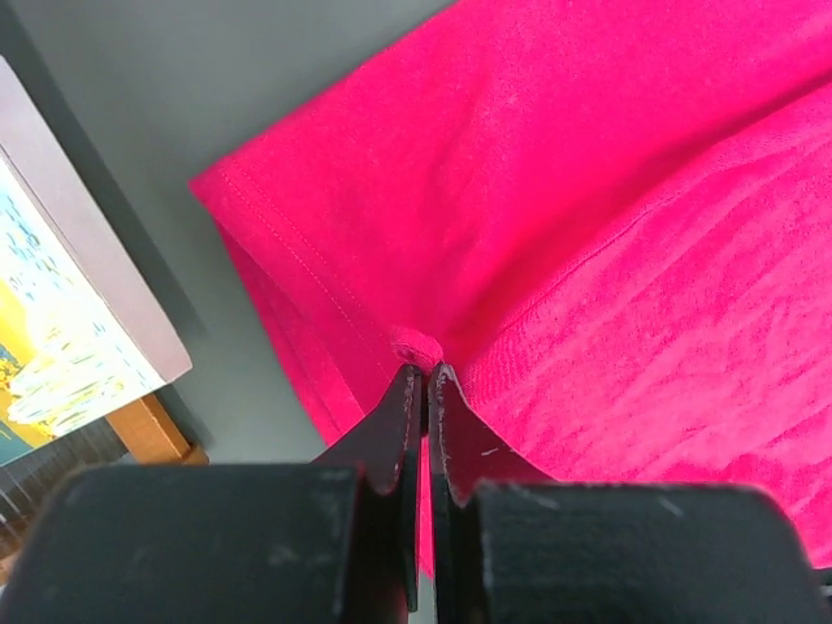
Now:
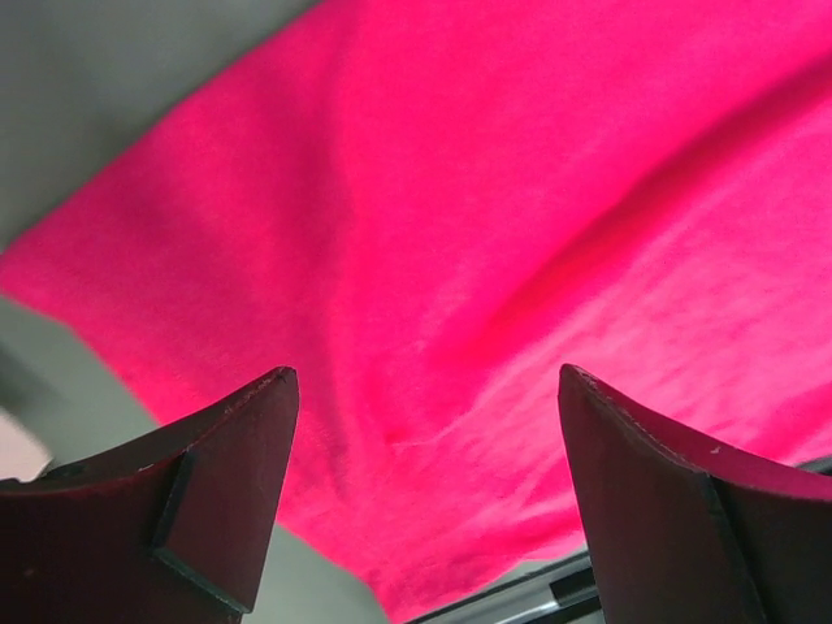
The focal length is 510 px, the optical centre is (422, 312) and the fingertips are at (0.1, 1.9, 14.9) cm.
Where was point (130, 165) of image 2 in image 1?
[324, 102]
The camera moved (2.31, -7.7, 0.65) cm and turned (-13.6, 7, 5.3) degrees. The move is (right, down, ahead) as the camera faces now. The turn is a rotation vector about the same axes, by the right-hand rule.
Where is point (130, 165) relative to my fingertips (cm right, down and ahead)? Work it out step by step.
Same point in image 1: (324, 102)
Lens distortion: small
With the camera's turn undone = (324, 102) rotated by (13.6, -7, -5.3) degrees = (209, -54)
Shift in y = -54 - 165 = -219 px
Pixels from centre = -54 - 312 = -366 px
Depth = (focal length * move down - pixels from centre * move ahead) / shift = (510 * (-7.7) - (-366) * 0.65) / (-219) = (-3927 - (-237.9)) / (-219) = -3689.1 / (-219) = 16.8 cm
Right of the camera ~ -9.8 cm
Down from the camera ~ -4.9 cm
From the fingertips = (right, down, depth) - fingertips = (-9.8, -4.9, 16.8) - (0.1, 1.9, 14.9) = (-9.9, -6.8, 1.9) cm
Would the fingertips close on that exact spot? no
